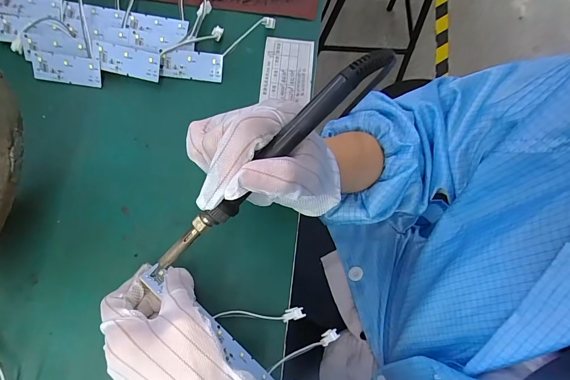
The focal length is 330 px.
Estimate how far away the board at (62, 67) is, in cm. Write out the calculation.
Opposite edges: (32, 64), (100, 74)
Physical size across the view ≈ 6.7 cm
Apparent size = sqrt((100 - 32)^2 + (74 - 64)^2) = 69 px
Distance = focal length * physical size / apparent size = 330 * 6.7 / 69 = 32.0 cm
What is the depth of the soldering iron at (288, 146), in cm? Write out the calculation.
Opposite edges: (158, 261), (391, 49)
Physical size across the view ≈ 20.1 cm
Apparent size = sqrt((391 - 158)^2 + (261 - 49)^2) = 315 px
Distance = focal length * physical size / apparent size = 330 * 20.1 / 315 = 21.1 cm
